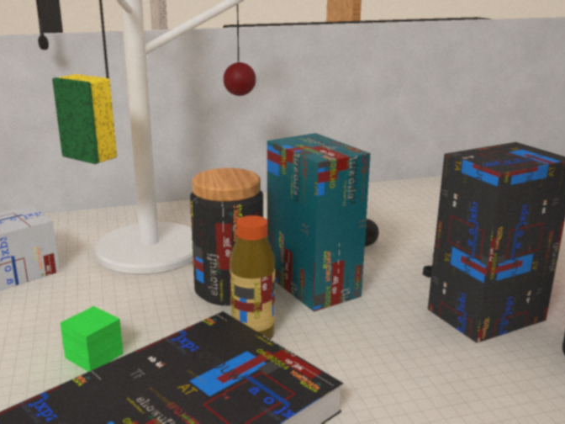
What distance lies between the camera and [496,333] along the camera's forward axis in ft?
2.118

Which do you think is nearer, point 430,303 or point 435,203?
point 430,303

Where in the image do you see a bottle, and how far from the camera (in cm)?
(253, 276), 60.0 cm

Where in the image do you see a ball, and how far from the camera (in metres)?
(239,79), 0.783 metres

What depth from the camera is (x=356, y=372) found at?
588 millimetres

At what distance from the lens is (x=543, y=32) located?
3.593 ft

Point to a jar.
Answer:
(218, 225)

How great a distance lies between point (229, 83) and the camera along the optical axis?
0.789 m

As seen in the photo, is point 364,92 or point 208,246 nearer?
point 208,246

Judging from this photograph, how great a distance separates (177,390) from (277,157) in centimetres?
28.6

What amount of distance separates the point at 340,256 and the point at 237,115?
0.388 meters

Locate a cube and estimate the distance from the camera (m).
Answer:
(92, 338), 0.570 m

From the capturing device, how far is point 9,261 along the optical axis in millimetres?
720

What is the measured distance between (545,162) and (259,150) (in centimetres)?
50.7

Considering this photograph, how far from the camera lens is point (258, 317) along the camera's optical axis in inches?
24.30

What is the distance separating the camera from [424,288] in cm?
74.4

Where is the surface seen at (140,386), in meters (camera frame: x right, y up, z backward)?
(-0.118, -0.145, -0.515)

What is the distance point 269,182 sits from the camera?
2.353 feet

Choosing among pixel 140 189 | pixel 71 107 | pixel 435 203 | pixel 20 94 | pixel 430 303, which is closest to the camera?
pixel 71 107

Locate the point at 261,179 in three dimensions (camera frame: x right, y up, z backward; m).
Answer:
(-0.034, 0.054, -1.038)

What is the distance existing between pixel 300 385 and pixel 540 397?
8.47 inches
